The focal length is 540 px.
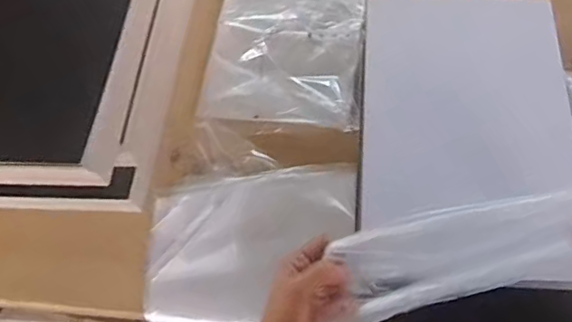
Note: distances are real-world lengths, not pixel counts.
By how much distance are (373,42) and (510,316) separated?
0.43m

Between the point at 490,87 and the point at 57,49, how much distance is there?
62.1 cm

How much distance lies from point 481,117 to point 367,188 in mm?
213

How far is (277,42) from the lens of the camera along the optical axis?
80.7 cm

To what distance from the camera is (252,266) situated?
27.53 inches

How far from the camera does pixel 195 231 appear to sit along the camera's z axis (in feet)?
2.32

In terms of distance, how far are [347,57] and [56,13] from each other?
1.348ft

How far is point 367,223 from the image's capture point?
85.6cm

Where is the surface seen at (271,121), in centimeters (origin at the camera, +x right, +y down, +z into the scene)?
(-1.8, -5.7, 76.8)

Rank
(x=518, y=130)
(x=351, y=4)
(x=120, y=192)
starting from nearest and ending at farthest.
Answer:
1. (x=120, y=192)
2. (x=518, y=130)
3. (x=351, y=4)

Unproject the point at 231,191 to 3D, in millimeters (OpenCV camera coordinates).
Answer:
(-67, 38, 719)

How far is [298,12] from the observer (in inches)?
32.91

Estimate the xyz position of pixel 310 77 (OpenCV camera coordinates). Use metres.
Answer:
(0.038, -0.123, 0.781)

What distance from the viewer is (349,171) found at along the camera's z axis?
0.70 meters

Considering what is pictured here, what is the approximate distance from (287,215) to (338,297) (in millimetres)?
250

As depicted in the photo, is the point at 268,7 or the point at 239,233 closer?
the point at 239,233

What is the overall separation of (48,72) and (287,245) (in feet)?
1.34

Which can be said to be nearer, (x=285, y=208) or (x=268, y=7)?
(x=285, y=208)

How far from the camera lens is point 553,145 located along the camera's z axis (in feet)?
2.37

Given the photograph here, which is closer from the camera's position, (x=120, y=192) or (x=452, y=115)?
(x=120, y=192)

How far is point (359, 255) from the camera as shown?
1.565ft

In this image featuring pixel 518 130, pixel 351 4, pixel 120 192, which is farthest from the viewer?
pixel 351 4

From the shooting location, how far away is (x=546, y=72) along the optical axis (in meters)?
0.69
